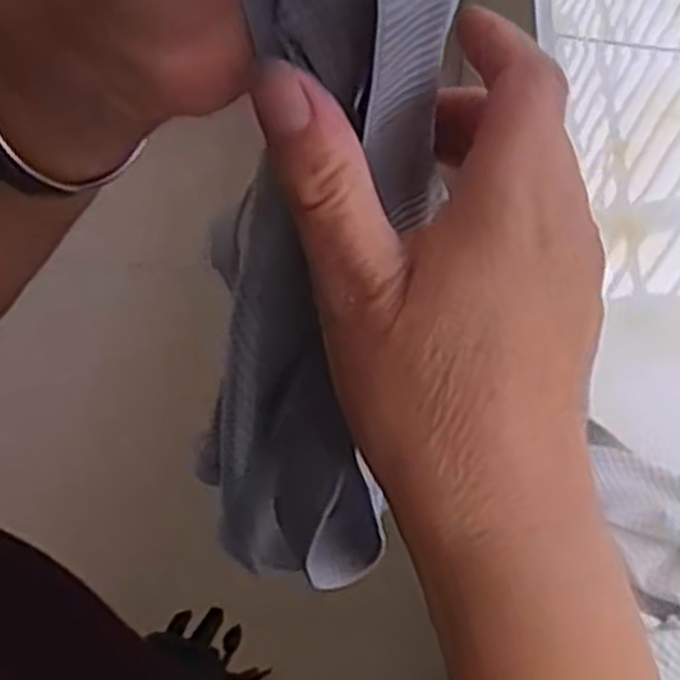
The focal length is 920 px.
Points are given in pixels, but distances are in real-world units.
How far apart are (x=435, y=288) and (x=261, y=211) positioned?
0.379 feet

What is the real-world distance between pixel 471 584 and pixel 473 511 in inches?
0.61

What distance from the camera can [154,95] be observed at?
225 mm

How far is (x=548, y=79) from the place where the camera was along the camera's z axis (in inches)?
8.78

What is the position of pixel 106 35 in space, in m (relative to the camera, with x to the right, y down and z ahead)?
(-0.052, -0.069, 0.206)

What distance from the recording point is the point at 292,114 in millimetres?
201

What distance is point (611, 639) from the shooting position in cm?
20.0

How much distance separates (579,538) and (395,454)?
4.5 cm

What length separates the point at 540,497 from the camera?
0.204m

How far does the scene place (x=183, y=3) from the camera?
0.197 meters

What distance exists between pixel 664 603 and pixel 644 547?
0.023 meters

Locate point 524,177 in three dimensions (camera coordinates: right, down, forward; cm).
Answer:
(4.4, -3.8, 20.9)

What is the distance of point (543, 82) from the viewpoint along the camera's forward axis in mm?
222

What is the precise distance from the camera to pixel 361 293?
8.25 inches

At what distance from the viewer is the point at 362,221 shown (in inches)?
8.21

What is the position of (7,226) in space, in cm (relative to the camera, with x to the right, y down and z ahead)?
(-9.8, -3.5, 28.0)
